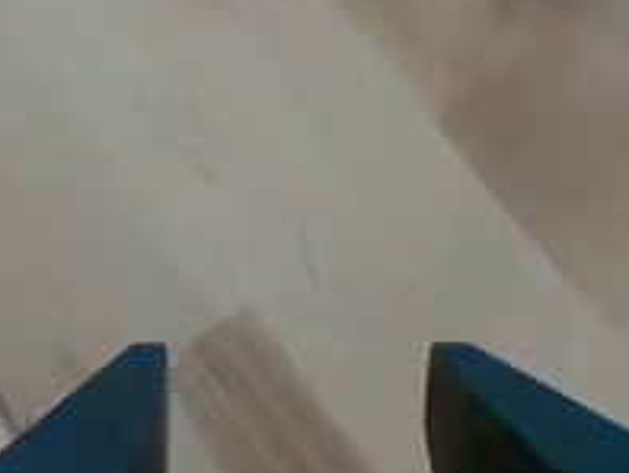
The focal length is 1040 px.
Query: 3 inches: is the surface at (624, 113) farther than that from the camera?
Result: Yes
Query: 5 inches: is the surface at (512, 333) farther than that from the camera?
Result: Yes
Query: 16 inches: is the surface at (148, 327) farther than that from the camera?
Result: No
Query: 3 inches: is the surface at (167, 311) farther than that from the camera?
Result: Yes
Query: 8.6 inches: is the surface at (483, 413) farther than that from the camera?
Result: No
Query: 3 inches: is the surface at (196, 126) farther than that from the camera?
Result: Yes
